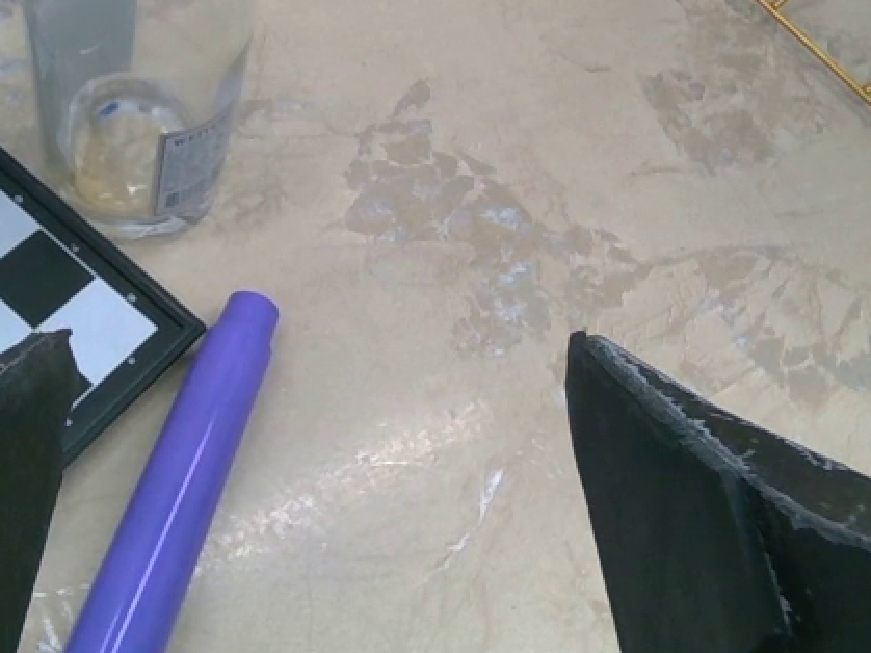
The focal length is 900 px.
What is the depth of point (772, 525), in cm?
7.8
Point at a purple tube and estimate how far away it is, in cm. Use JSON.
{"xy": [215, 385], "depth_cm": 36.8}
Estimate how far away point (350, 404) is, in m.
0.409
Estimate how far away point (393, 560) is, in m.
0.376
